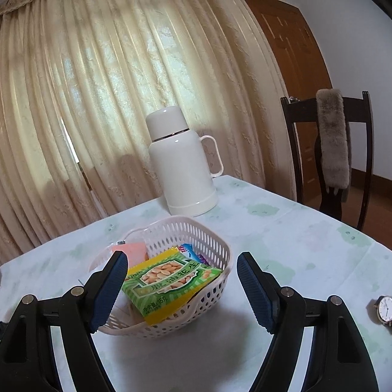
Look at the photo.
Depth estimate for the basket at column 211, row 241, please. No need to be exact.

about 22cm

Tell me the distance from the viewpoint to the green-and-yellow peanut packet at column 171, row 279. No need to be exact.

about 16cm

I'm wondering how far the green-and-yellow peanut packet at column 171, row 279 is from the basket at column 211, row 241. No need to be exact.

about 8cm

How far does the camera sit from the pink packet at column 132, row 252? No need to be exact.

about 21cm

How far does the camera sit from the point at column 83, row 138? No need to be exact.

about 76cm

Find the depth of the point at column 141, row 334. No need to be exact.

about 13cm

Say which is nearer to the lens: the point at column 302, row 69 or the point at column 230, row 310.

the point at column 230, row 310

